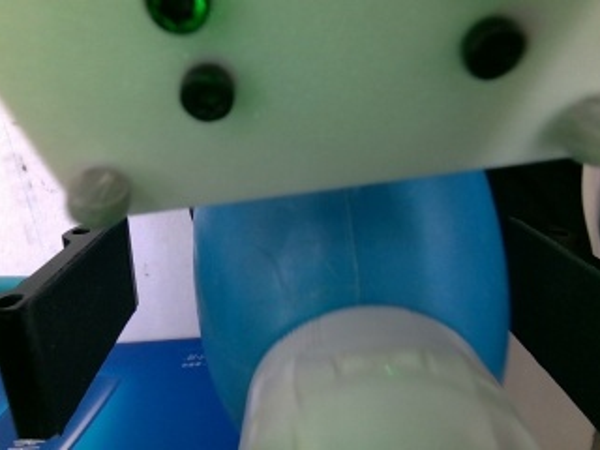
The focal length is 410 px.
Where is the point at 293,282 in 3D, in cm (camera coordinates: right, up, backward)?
(-0.1, -1.0, -7.4)

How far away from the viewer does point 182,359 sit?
0.951ft

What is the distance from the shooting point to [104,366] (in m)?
0.288

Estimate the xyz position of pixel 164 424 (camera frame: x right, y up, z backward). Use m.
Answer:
(-0.079, -0.116, -0.231)

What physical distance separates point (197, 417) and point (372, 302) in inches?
8.00

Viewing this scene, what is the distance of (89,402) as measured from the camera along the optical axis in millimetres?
253

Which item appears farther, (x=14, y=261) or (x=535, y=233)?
(x=14, y=261)

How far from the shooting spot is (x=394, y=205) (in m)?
0.074

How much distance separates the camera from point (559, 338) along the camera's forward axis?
0.281ft

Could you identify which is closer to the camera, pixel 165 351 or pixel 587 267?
pixel 587 267

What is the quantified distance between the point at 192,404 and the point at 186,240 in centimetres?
11.2

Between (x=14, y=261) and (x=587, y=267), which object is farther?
(x=14, y=261)

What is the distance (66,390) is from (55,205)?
0.254 m

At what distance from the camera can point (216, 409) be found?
0.239 meters

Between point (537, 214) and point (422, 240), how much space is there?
368 mm

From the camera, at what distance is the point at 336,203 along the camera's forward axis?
0.073 meters

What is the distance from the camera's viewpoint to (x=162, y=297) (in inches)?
12.10
